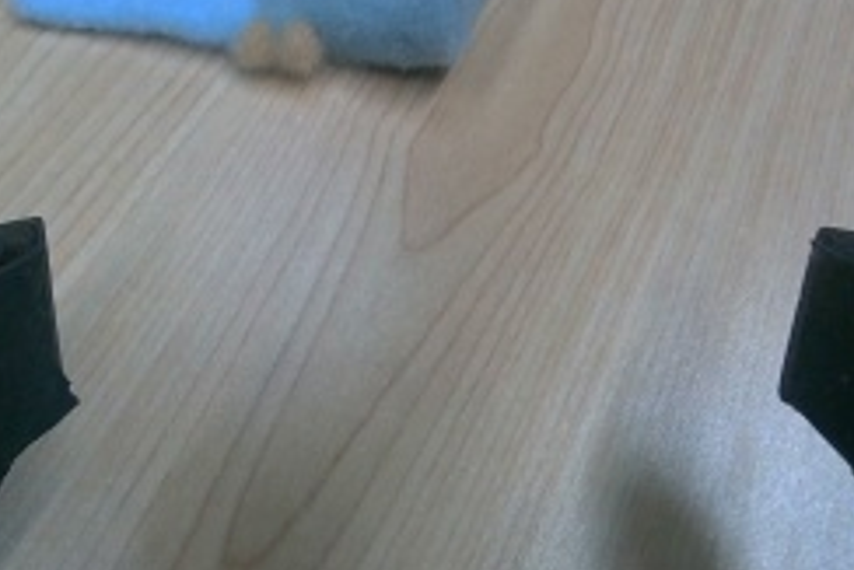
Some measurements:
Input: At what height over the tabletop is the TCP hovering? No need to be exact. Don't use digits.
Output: Sixteen millimetres.
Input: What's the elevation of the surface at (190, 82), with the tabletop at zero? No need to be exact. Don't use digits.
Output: Zero millimetres.
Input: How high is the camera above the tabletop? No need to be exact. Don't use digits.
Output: One hundred fourteen millimetres.
